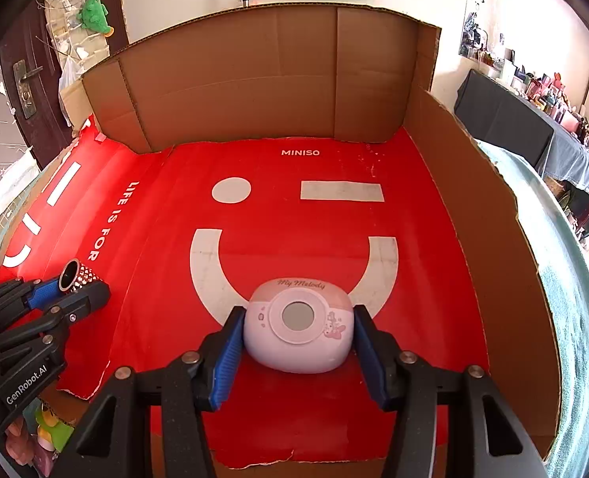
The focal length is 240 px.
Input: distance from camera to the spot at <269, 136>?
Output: The spot at <269, 136> sits about 22.9 cm away.
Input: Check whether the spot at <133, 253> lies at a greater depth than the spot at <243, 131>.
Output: No.
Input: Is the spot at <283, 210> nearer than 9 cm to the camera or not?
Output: No.
